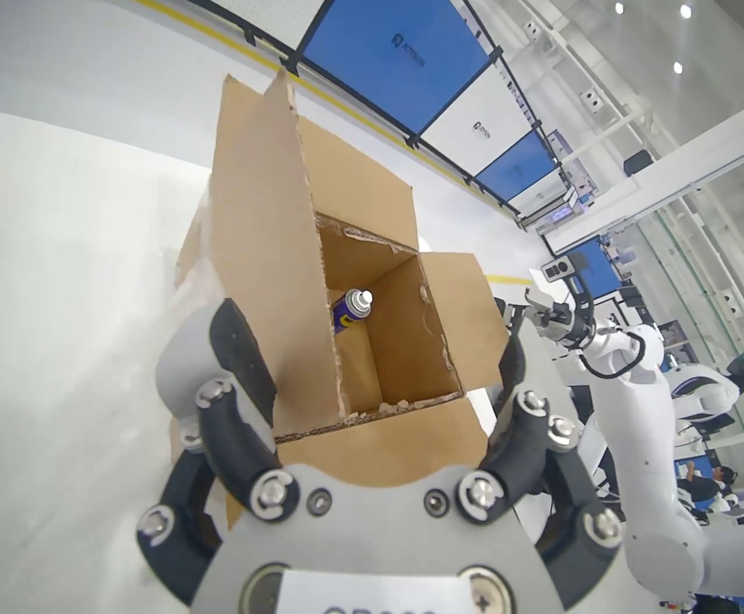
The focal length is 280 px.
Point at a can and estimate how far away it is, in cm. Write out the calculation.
Location: (350, 311)
Edge pixels: (342, 295), (357, 321)
Span in the image = sqrt((357 - 342)^2 + (321 - 295)^2) = 30 px
Physical span: about 4.3 cm
Distance = focal length * physical span / span in the image = 280 * 4.3 / 30 = 40.1 cm
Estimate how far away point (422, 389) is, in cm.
42.8
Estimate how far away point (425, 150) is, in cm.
319.0
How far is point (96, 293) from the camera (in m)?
0.280
